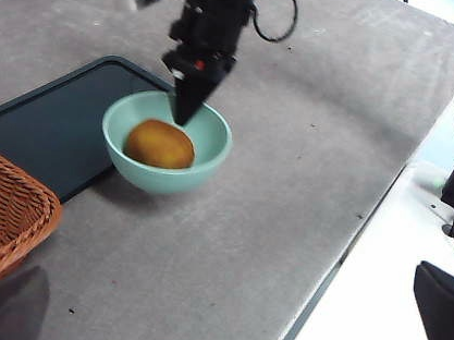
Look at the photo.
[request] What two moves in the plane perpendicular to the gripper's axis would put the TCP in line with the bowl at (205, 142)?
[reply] You'd move 3.2 centimeters left and 10.3 centimeters down.
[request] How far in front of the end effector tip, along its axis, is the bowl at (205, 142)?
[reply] About 41.4 centimeters.
